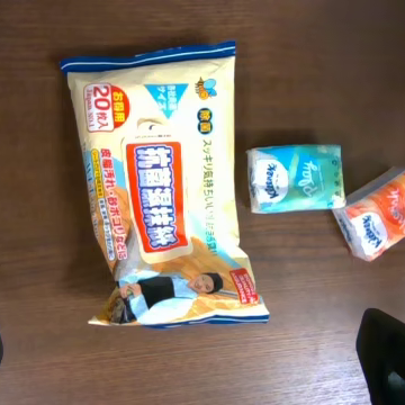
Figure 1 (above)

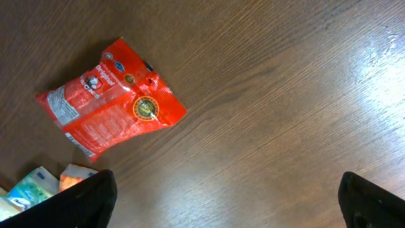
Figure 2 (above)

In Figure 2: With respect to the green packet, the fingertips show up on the right side of the frame.
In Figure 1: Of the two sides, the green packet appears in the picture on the right.
